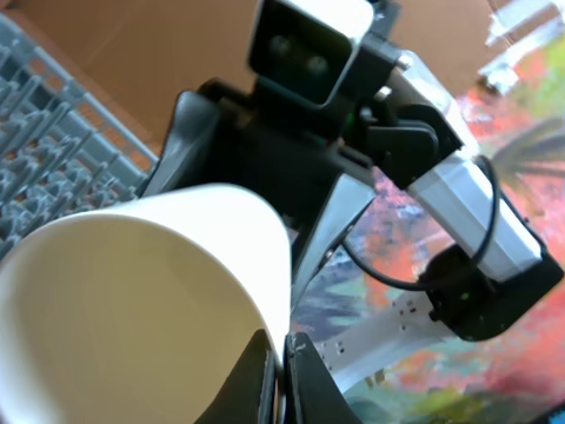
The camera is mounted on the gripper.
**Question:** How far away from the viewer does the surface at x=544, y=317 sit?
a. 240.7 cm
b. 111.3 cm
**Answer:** b

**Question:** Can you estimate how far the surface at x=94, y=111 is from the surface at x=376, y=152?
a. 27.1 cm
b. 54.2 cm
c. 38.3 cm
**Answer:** b

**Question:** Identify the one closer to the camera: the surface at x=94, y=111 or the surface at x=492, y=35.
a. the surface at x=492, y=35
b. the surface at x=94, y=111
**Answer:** b

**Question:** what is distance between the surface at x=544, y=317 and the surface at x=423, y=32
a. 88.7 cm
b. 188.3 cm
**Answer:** a

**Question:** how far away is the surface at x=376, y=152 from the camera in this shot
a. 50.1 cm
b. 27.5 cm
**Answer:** b

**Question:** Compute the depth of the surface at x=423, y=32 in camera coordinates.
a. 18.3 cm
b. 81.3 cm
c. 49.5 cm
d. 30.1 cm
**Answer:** b

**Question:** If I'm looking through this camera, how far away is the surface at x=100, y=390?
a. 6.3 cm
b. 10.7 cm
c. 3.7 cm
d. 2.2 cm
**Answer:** b

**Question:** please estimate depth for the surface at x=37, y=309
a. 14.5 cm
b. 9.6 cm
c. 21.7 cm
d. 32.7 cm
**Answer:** b

